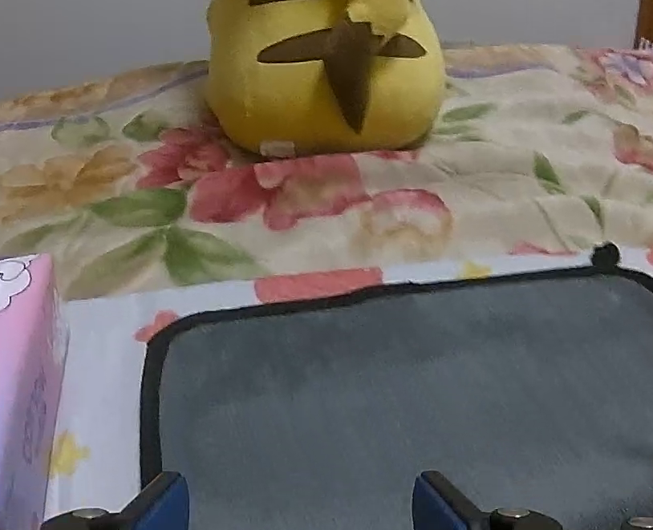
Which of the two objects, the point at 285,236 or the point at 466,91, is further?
the point at 466,91

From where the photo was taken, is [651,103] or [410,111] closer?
[410,111]

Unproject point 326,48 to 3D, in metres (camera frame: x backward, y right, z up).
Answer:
(-0.486, 0.001, 0.185)

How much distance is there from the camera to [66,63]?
1.403 meters

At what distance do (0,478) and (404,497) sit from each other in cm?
15.0

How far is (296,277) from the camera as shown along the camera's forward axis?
368mm

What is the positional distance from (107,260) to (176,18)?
3.938ft

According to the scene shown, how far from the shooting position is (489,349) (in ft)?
0.981

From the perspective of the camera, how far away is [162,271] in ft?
1.345

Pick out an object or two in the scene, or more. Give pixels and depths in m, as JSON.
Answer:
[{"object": "dark grey towel", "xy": [444, 402], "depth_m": 0.265}]

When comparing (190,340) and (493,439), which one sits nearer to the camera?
(493,439)

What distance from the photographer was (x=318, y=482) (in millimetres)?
222

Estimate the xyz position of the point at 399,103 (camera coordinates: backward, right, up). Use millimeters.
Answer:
(-540, 67, 151)

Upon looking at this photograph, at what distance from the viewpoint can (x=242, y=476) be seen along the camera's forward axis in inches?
8.82

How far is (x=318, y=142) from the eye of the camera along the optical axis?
54.6 cm

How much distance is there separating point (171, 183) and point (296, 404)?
0.341m

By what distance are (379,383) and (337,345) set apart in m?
0.035

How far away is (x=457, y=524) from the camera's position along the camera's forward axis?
103 mm
